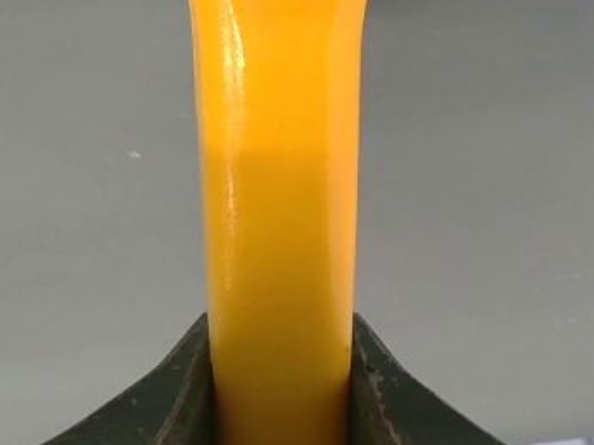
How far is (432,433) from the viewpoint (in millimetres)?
82

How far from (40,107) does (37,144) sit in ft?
0.050

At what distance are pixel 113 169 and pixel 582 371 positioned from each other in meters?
0.330

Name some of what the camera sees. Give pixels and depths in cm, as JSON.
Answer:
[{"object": "orange scoop", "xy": [275, 73], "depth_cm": 8.5}]

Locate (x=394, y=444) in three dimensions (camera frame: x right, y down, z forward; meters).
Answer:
(0.011, 0.026, 0.078)

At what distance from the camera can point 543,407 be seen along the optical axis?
46.4cm

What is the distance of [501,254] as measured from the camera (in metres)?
0.298

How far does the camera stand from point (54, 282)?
0.885 feet

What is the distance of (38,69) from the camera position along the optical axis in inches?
7.44

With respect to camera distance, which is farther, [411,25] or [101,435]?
[411,25]

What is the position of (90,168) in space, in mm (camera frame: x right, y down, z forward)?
(-68, -18, 222)

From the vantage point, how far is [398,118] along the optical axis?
22.2cm

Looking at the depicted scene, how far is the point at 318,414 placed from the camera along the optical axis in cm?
10.5

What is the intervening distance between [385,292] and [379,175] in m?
0.084

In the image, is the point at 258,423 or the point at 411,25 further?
the point at 411,25

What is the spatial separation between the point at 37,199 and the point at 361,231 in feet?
0.399

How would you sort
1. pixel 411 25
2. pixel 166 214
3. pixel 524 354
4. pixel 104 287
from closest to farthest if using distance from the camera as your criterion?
pixel 411 25
pixel 166 214
pixel 104 287
pixel 524 354

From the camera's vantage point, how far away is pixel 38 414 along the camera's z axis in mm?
366
